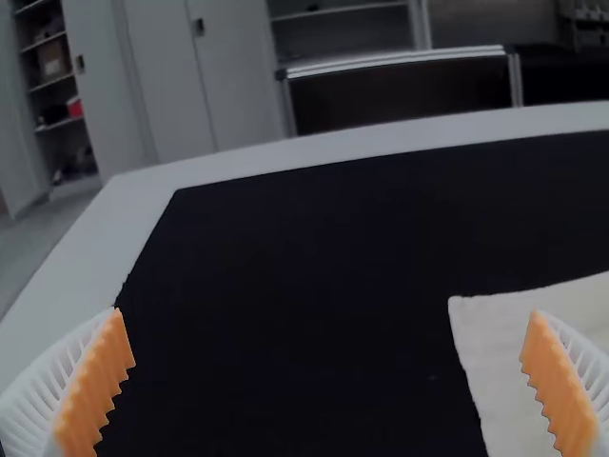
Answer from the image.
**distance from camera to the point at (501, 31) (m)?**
3.75

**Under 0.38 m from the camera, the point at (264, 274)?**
nope

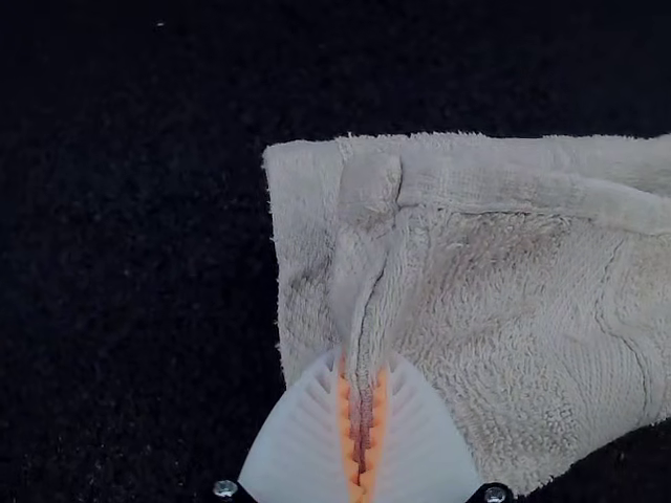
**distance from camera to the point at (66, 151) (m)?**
0.18

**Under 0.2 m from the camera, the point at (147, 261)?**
yep

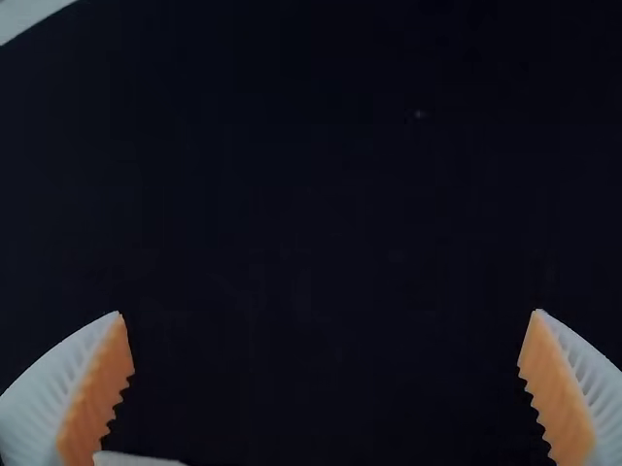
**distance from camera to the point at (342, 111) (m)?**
0.43

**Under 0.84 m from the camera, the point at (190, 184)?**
yep

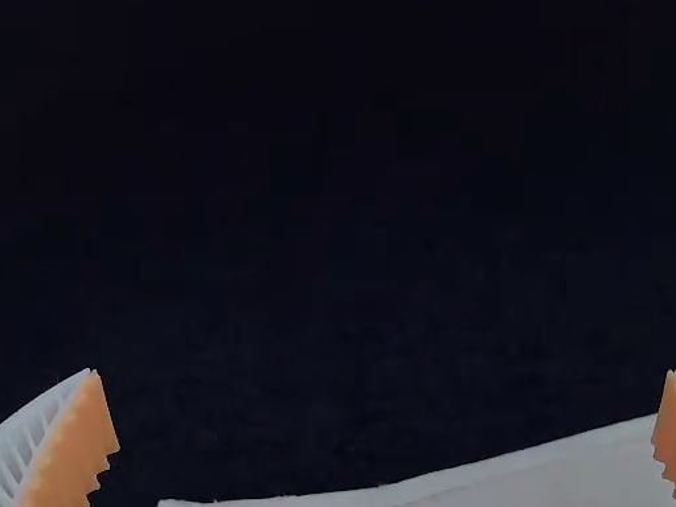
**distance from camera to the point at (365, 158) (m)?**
0.37

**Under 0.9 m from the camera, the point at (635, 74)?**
yep

